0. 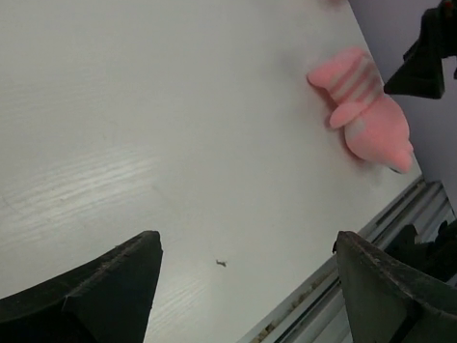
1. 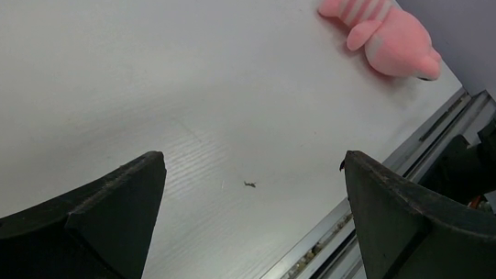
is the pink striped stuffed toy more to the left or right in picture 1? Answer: Right.
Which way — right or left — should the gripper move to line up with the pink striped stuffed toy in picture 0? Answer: Right.
